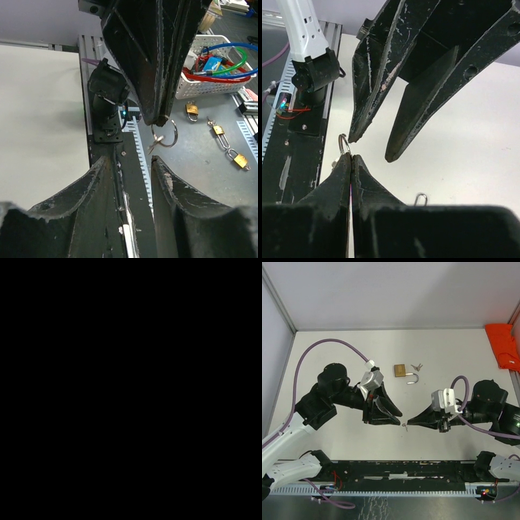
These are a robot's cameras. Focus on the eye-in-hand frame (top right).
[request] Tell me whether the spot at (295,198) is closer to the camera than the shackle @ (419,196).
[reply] yes
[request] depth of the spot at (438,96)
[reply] 17.2 centimetres
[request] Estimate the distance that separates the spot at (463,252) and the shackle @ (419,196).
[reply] 52.5 centimetres
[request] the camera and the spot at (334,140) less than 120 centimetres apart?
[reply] yes
